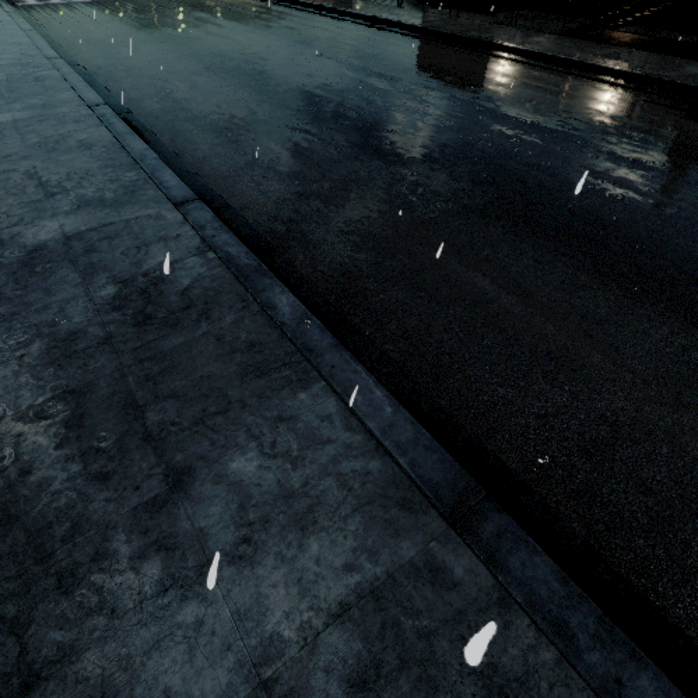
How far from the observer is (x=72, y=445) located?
3.26 m

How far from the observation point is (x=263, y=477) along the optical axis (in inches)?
120

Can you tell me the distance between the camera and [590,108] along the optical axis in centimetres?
927

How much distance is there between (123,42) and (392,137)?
12.2m

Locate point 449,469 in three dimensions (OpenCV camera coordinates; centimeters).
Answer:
(68, 79, 302)

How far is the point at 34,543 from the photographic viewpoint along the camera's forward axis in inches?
111

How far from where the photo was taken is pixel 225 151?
7.68 m

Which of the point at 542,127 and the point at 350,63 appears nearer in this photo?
the point at 542,127

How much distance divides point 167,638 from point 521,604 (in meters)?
1.84

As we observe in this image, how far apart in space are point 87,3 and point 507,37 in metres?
20.7

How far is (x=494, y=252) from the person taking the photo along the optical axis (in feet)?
17.5

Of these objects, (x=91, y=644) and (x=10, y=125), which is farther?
(x=10, y=125)

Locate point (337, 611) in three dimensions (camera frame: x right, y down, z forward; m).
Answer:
(-0.05, 1.38, 2.50)

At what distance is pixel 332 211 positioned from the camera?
6.11m

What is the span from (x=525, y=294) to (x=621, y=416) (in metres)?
1.64

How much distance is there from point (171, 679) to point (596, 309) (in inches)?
179

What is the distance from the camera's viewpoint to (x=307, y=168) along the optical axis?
23.4ft

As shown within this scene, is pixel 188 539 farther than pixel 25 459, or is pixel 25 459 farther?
pixel 25 459

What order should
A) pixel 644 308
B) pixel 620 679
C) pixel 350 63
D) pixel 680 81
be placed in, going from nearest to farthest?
pixel 620 679 → pixel 644 308 → pixel 680 81 → pixel 350 63

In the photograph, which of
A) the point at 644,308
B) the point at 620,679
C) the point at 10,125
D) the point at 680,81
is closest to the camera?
the point at 620,679

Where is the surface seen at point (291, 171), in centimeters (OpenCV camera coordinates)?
(-92, -289, 707)

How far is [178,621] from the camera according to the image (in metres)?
2.50

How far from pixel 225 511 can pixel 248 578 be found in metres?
0.43
